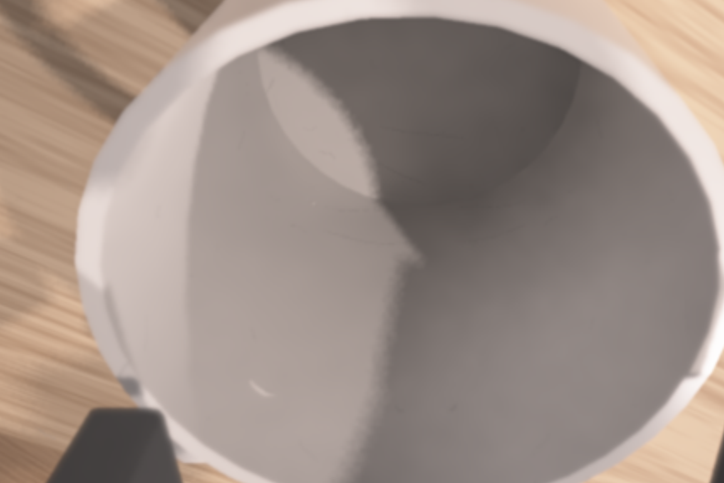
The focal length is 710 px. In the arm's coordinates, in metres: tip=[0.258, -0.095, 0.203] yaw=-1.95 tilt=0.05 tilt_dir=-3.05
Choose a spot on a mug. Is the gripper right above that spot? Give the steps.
Mug: at (411, 232)
Going straight down, the gripper lands at: (437, 121)
Offset right in the image ≈ -0.008 m
Offset up in the image ≈ -0.027 m
Image right, in the arm's axes = (cos(yaw), sin(yaw)) = (cos(-1.95), sin(-1.95)) = (-0.370, -0.929)
Image up, in the arm's axes = (-sin(yaw), cos(yaw)) = (0.929, -0.370)
Move = offset right × image right + offset up × image up = -0.008 × (-0.370, -0.929) + (-0.027) × (0.929, -0.370) = (-0.022, 0.017) m
New position = tip + move = (0.258, -0.095) + (-0.022, 0.017) = (0.236, -0.078) m
Distance to move = √((-0.022)² + 0.017²) = 0.028 m
Lined up (within 0.02 m)? 0.028 ≥ 0.02, so no
